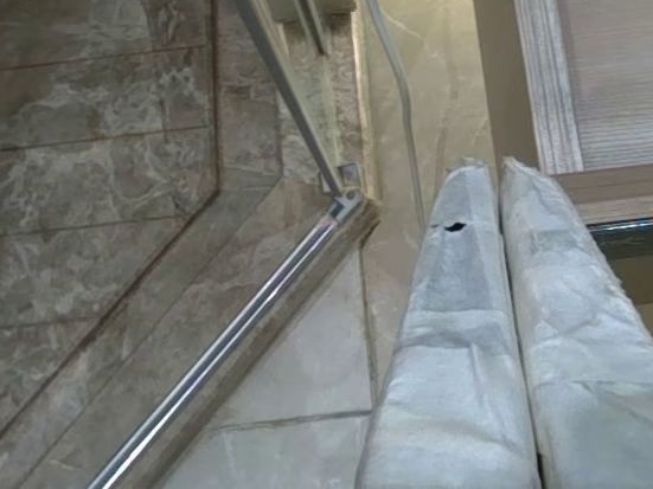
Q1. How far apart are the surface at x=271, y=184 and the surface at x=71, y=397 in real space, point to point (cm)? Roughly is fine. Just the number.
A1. 24

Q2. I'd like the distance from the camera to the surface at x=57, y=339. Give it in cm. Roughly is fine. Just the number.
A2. 67

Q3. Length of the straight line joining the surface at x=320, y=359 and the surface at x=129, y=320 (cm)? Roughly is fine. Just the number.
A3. 16

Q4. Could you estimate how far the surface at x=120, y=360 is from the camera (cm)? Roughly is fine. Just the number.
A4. 66

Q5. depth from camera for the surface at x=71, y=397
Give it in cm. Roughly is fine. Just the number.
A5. 66

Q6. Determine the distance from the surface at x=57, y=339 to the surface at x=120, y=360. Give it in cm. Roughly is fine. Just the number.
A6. 6

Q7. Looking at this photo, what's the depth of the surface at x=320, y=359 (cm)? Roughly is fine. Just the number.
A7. 66

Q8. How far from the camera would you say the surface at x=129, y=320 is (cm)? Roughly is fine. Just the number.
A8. 67

